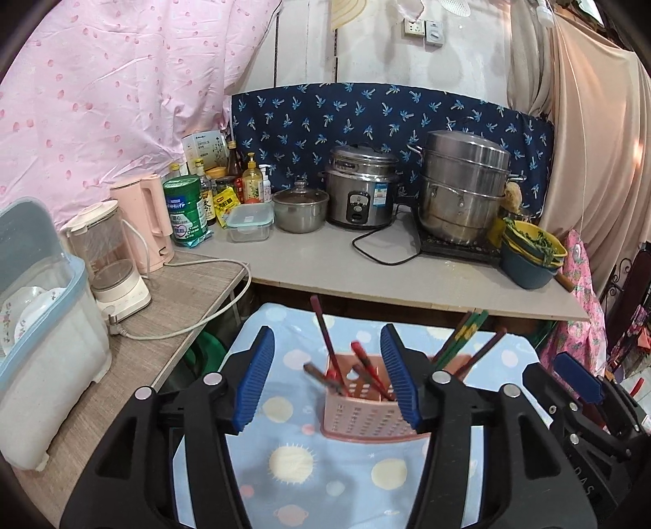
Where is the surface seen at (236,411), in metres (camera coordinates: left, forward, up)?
(0.027, 0.064, -0.045)

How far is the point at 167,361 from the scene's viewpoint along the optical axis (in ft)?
1.095

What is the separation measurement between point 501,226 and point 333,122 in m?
0.751

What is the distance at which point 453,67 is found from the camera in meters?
0.731

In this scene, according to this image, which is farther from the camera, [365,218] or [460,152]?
[365,218]

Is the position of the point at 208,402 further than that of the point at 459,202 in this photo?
No

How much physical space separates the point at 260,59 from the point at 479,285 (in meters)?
1.287

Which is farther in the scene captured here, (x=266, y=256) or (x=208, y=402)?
(x=266, y=256)

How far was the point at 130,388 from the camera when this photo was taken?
27.0 centimetres

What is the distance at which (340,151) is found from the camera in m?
0.734

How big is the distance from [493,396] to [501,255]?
2.550ft

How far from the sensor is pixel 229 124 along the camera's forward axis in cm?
97.9

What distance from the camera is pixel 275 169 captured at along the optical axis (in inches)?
43.12

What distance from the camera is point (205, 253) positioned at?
2.238ft

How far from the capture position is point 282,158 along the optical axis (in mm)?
1059

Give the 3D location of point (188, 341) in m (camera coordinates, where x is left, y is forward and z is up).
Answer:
(0.246, 0.384, -0.138)

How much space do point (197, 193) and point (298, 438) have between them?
26.88 inches

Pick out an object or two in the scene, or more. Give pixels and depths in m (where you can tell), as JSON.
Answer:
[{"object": "wooden table", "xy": [183, 285], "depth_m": 0.506}, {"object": "pink perforated utensil holder", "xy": [366, 415], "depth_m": 0.247}, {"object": "dish box", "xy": [45, 326]}]
